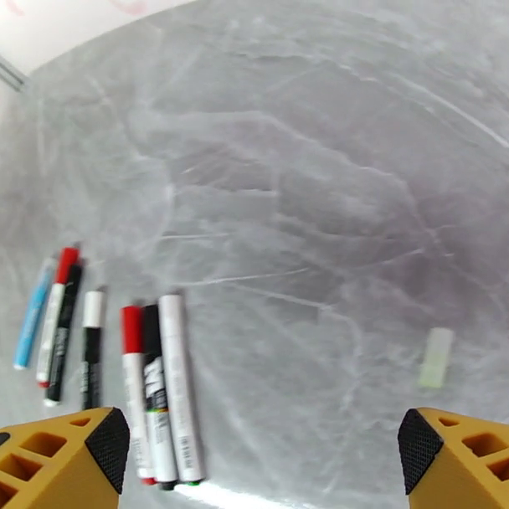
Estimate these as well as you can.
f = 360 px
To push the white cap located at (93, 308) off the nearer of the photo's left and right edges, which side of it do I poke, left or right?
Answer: right
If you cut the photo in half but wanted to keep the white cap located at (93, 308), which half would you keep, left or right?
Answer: left
